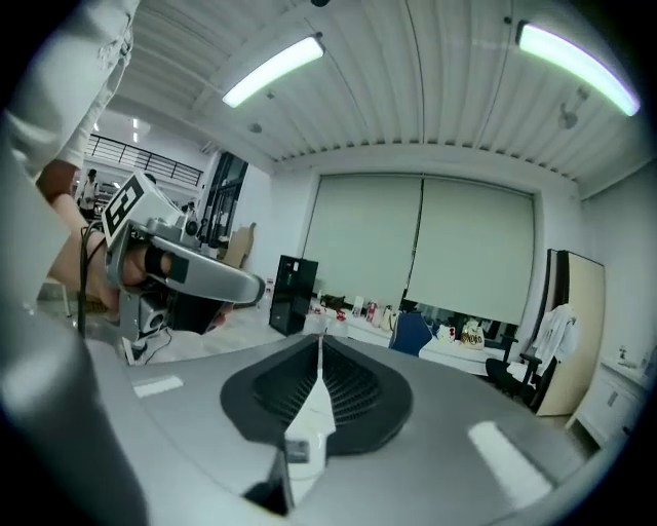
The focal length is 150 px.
Q1. Which one is more in the foreground, pixel [258, 252] or pixel [243, 126]?
A1. Pixel [243, 126].

Q2. Tell me the distance between the camera and pixel [372, 197].
A2. 2.35 metres.

Q3. What depth does the camera see pixel [231, 221] at?
A3. 4.54 metres.

Q4. What depth would a depth sensor at the camera report for pixel [321, 134]?
A4. 2.03 metres.

Q5. camera to pixel [271, 143] longer than camera to pixel [216, 189]? (yes/no)
A5. No.

Q6. How far from pixel [321, 134] is pixel [243, 126]?
A6. 1.33 metres.

